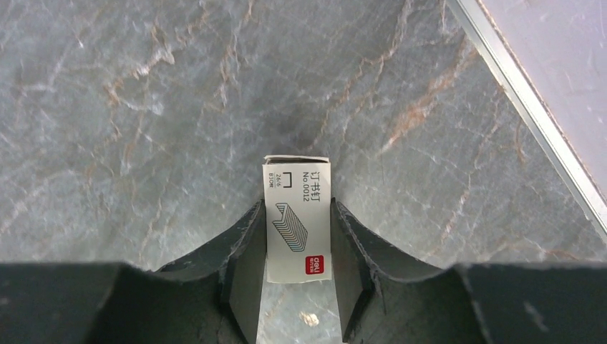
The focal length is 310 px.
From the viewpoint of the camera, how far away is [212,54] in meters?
0.149

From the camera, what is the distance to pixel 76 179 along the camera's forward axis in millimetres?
151

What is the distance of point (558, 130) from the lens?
160 millimetres

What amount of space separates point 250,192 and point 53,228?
99 mm

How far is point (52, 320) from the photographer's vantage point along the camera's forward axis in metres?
0.030

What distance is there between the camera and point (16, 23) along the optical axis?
145mm

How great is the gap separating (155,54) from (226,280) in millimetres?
127

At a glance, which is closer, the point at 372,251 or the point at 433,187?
the point at 372,251

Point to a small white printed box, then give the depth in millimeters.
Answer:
(297, 186), 137 millimeters

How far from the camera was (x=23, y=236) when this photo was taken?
152 mm

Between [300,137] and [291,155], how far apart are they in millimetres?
13

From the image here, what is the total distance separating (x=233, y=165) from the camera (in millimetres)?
153

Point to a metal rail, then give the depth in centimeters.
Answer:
(530, 107), 15.8 centimeters

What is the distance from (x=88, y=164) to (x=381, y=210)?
5.81 inches

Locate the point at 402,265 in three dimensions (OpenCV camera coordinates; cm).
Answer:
(2.4, 2.2, 7.4)

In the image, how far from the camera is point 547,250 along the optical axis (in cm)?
16.3

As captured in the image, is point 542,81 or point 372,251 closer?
point 372,251

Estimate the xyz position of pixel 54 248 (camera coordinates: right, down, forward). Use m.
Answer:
(-0.123, 0.037, 0.153)
